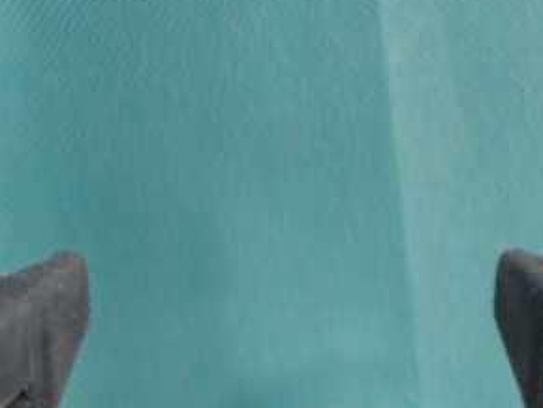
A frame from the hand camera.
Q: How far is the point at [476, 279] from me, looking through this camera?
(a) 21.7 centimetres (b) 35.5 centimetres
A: (a)
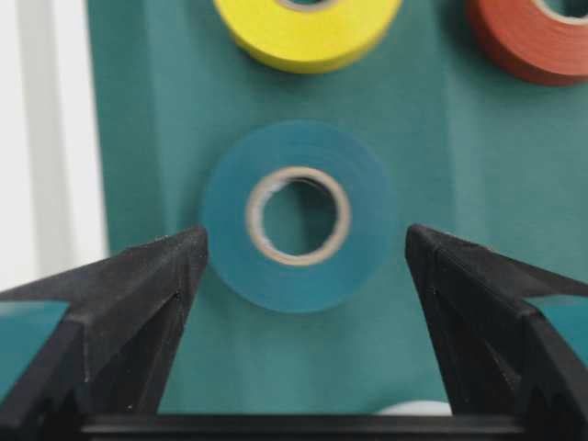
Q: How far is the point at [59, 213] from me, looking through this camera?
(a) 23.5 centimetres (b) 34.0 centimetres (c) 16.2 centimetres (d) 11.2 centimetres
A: (a)
